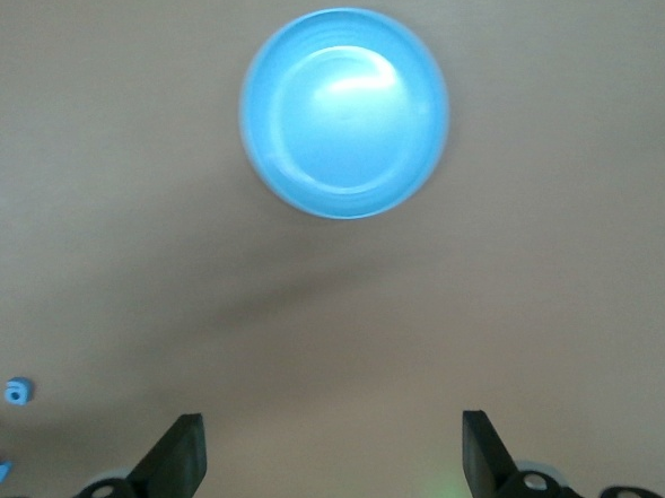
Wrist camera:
What distance is the sky blue plate at <344, 114> from the robot's fingertips? Answer in a sentence.
The sky blue plate at <344, 114> is located 13.6 in from the end effector's fingertips.
